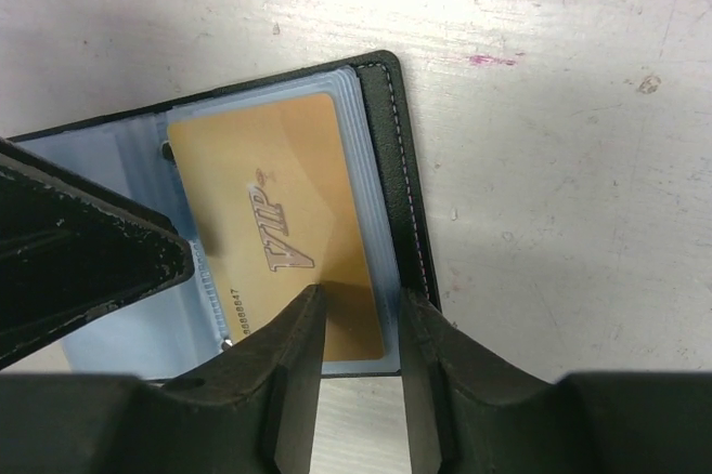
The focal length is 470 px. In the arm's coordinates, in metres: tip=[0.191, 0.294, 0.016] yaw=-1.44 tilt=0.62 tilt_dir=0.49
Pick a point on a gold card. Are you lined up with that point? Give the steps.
Gold card: pixel (260, 155)
Where the gripper would land, going straight down: (360, 295)
Gap right in the picture ≈ -0.029 m
Gap up in the picture ≈ 0.044 m
Picture right, in the arm's axes = (cos(yaw), sin(yaw)) = (cos(-1.44), sin(-1.44)) = (0.130, -0.991)
Picture up, in the arm's axes = (-sin(yaw), cos(yaw)) = (0.991, 0.130)
Move = gap right · picture right + gap up · picture up = -0.029 · (0.130, -0.991) + 0.044 · (0.991, 0.130) = (0.040, 0.034) m
Goal = tip + move = (0.191, 0.294) + (0.040, 0.034) = (0.231, 0.328) m
Distance to move = √(0.040² + 0.034²) = 0.052 m
Lined up (within 0.02 m)? 0.052 ≥ 0.02, so no
